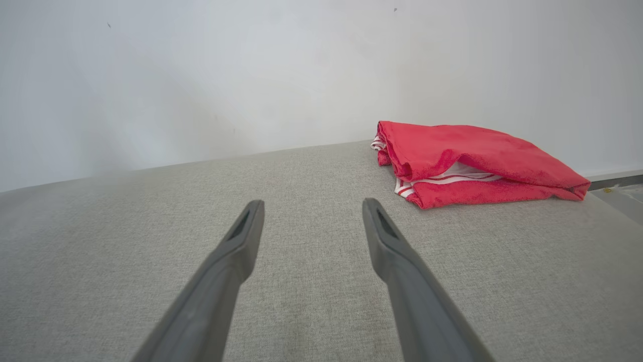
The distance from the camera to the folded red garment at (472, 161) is 9.9 in.
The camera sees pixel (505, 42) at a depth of 20.1 in.
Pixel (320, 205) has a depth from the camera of 10.5 in.
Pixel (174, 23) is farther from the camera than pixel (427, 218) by 8.8 in.
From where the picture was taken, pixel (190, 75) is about 20.1 in away.
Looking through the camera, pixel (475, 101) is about 22.6 in away.
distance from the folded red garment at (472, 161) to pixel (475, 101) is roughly 17.0 in
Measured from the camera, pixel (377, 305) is 6.9 in away.
